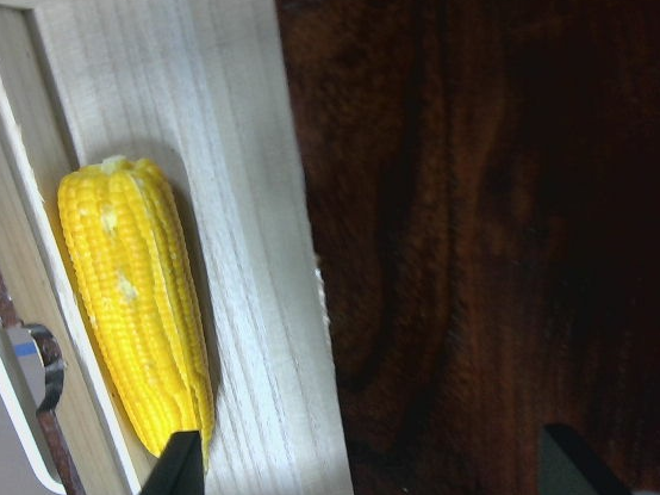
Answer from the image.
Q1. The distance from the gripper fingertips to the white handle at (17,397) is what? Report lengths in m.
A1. 0.212 metres.

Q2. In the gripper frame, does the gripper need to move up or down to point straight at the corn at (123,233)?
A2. Up.

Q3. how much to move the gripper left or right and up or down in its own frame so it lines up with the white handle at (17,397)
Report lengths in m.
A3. Left: 0.172 metres, down: 0.037 metres.

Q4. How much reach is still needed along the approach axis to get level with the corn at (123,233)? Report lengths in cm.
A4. 10.7 centimetres.

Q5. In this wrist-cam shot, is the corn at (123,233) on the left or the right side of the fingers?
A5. Left.

